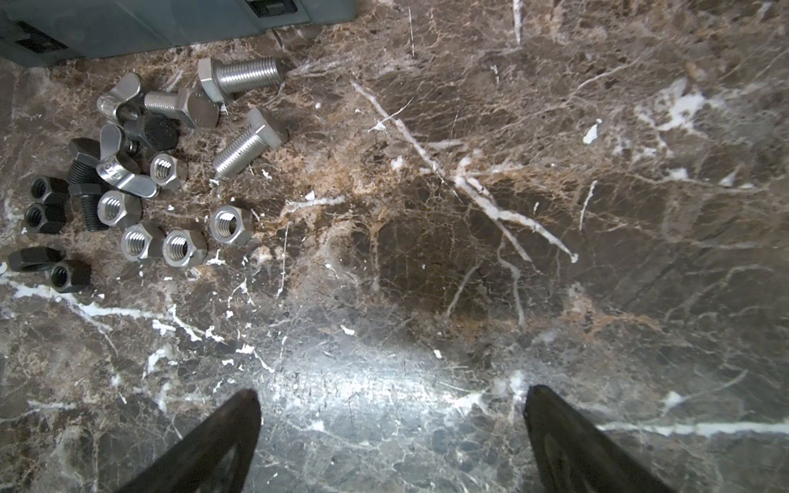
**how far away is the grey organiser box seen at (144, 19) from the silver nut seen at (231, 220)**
0.133 m

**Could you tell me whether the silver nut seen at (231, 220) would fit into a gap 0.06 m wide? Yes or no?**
yes

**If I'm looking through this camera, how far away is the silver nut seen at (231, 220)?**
0.194 m

